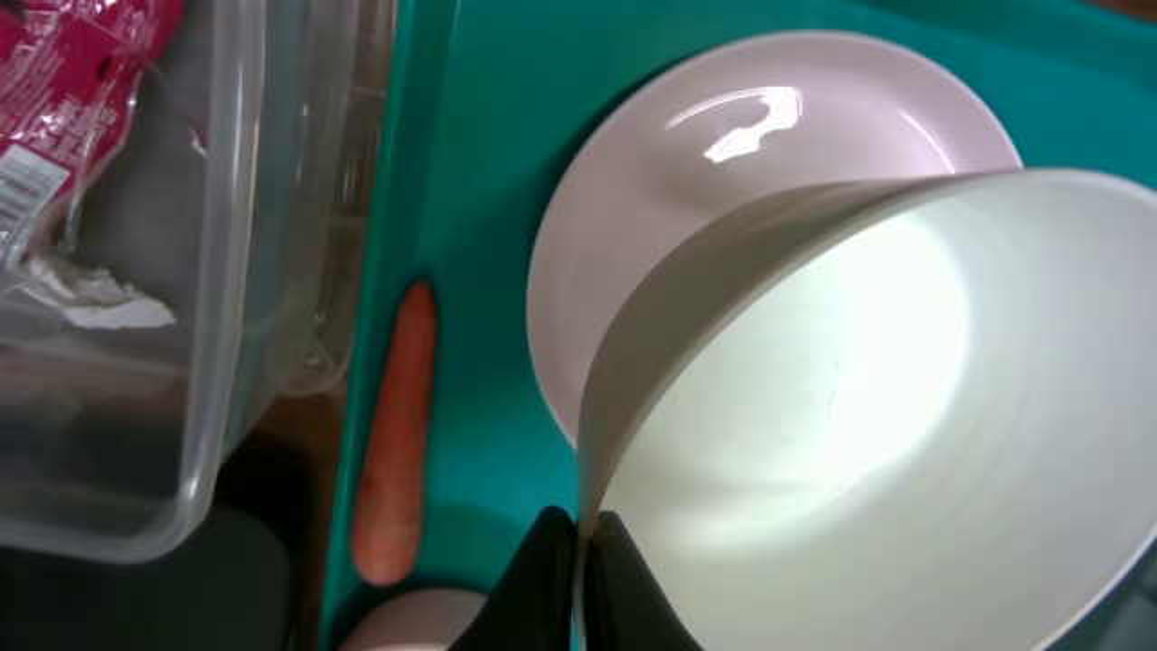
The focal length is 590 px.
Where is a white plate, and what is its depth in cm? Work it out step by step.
Location: (798, 109)
Endpoints: (528, 314), (933, 64)
Size in pixels = √((933 − 528)² + (314 − 64)²) = 476 px
Physical size ≈ 16.0 cm
Depth = focal length × physical size / size in pixels = 590 × 16.0 / 476 = 19.8 cm
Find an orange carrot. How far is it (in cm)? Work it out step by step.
Location: (387, 509)
Endpoints: (370, 429), (426, 436)
Size in pixels = √((426 − 370)² + (436 − 429)²) = 56 px
Physical size ≈ 2.2 cm
Depth = focal length × physical size / size in pixels = 590 × 2.2 / 56 = 23.2 cm
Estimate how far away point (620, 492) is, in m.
0.127
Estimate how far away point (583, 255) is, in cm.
22.2
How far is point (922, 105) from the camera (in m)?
0.201
